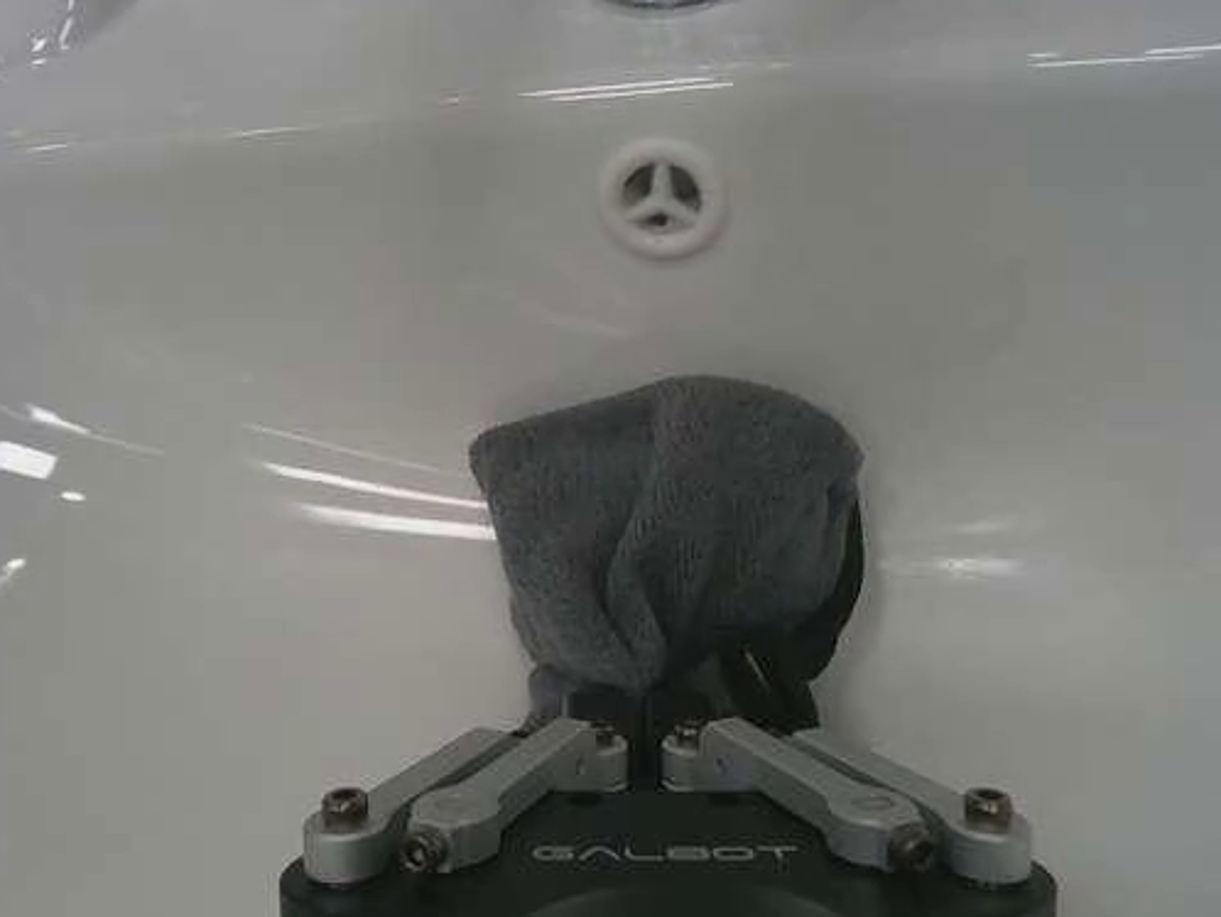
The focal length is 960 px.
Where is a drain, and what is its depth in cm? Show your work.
Location: (663, 199)
Endpoints: (601, 197), (724, 197)
Apparent span = 724 − 601 = 123 px
Real span ≈ 2.7 cm
Depth = focal length × real span / apparent span = 960 × 2.7 / 123 = 21.1 cm
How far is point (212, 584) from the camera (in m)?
0.277
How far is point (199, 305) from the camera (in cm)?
25.7
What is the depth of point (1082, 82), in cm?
18.2
